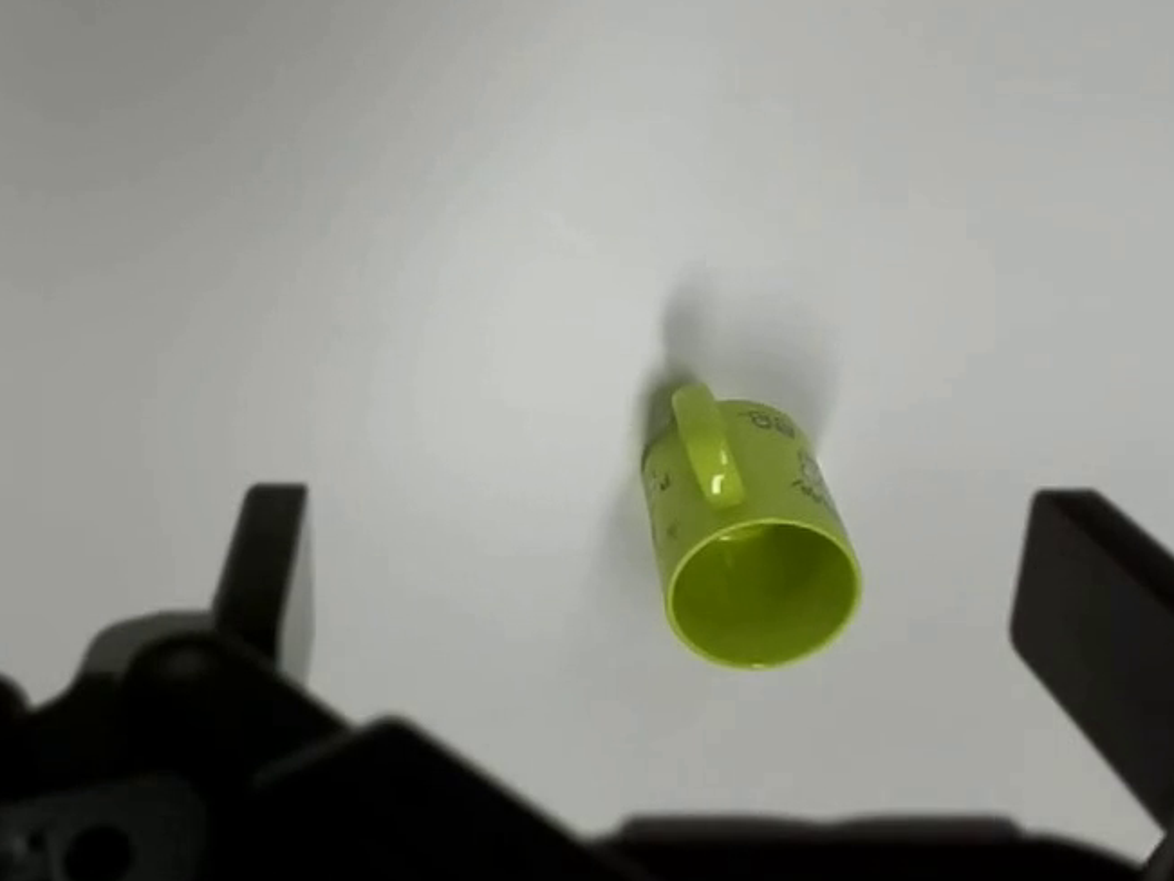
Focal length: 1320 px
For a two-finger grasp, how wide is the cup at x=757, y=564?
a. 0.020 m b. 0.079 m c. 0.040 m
b.
